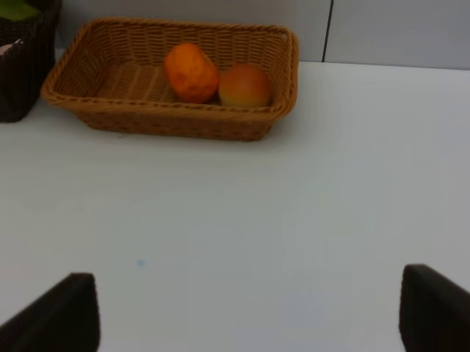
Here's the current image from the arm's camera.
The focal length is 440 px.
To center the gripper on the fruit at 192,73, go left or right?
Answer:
left
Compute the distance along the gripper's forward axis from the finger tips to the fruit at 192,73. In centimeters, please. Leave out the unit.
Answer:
40.9
